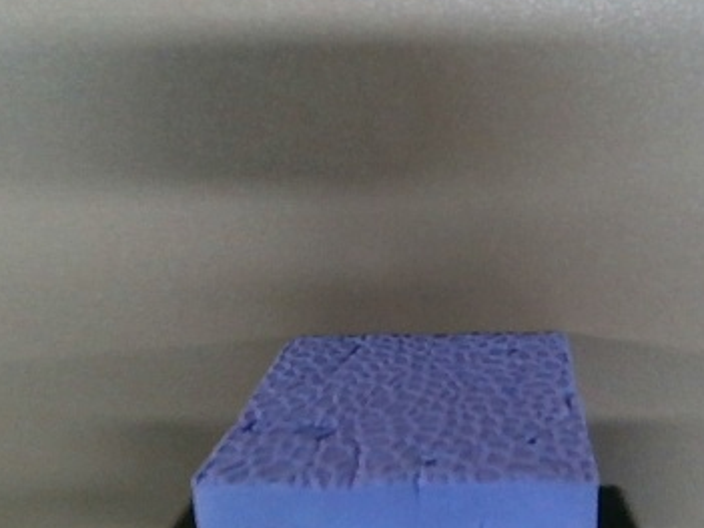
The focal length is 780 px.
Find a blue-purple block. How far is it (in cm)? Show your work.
Location: (398, 496)
Endpoints: (197, 520), (594, 520)
Apparent size = 594 - 197 = 397 px
True size: about 5.9 cm
Distance from the camera = focal length * true size / apparent size = 780 * 5.9 / 397 = 11.6 cm
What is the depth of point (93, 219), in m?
0.163
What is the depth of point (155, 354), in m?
0.171
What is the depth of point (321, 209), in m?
0.160
